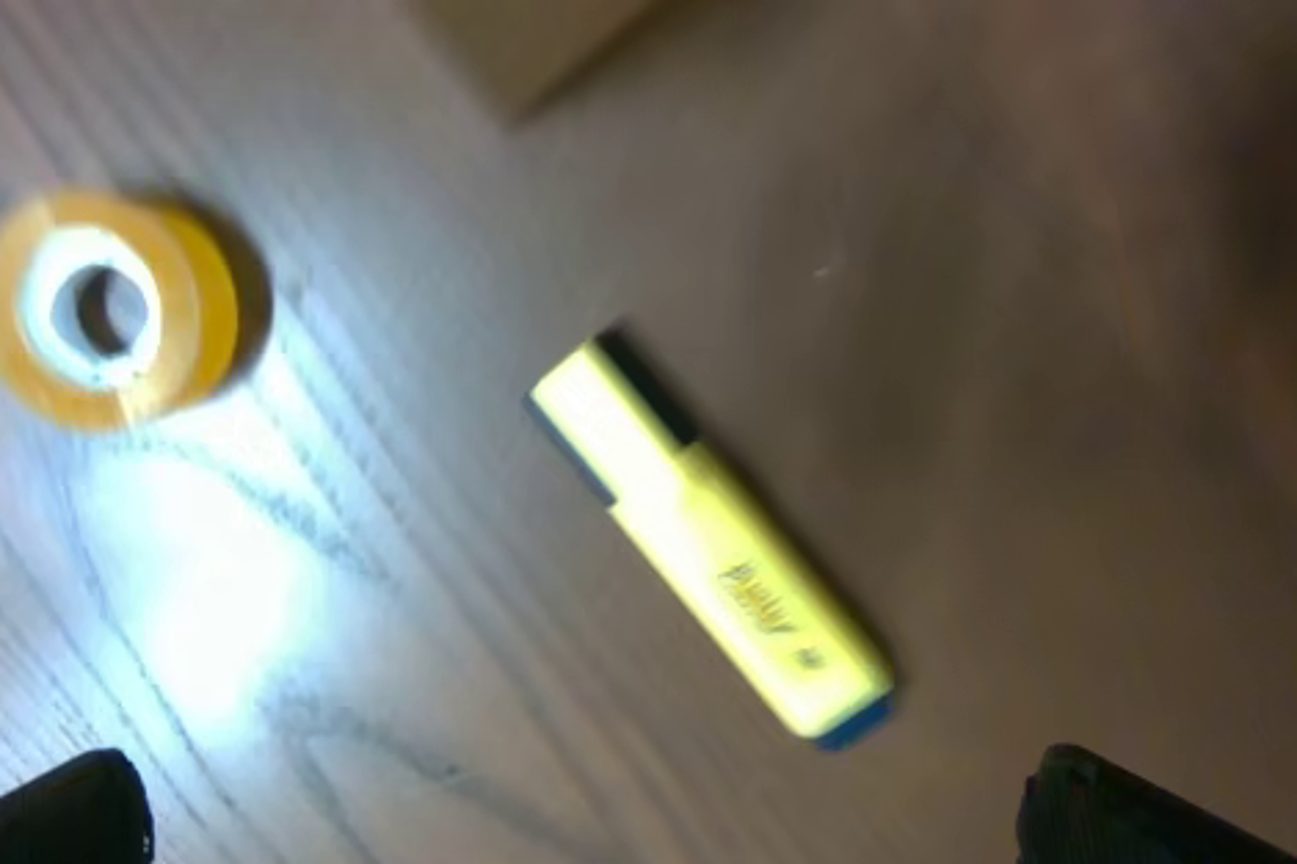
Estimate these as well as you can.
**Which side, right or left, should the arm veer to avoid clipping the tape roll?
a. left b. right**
b. right

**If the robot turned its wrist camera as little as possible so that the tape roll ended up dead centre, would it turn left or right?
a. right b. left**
b. left

